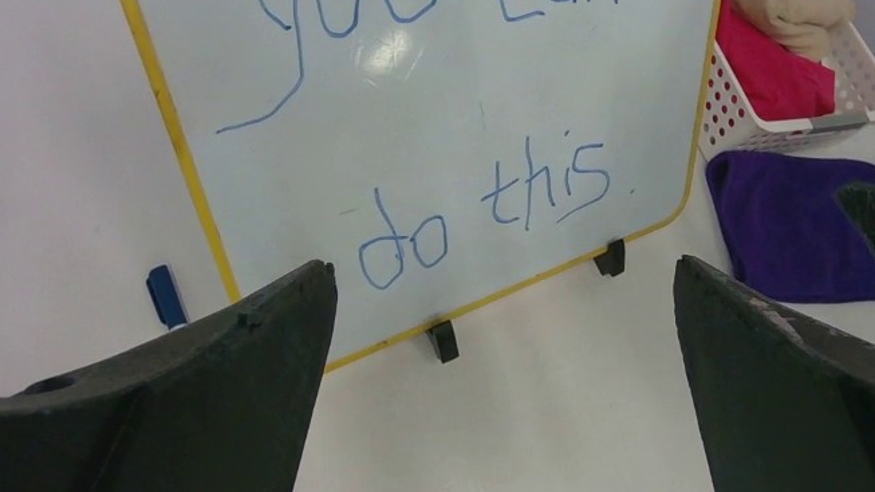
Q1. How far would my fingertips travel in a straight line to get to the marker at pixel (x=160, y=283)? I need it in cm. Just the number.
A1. 31.3

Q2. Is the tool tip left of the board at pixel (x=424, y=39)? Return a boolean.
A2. false

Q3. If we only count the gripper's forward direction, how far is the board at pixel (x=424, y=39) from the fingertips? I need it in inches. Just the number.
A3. 6.7

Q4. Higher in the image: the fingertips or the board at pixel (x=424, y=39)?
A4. the board at pixel (x=424, y=39)

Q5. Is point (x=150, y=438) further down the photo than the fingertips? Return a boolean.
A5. true

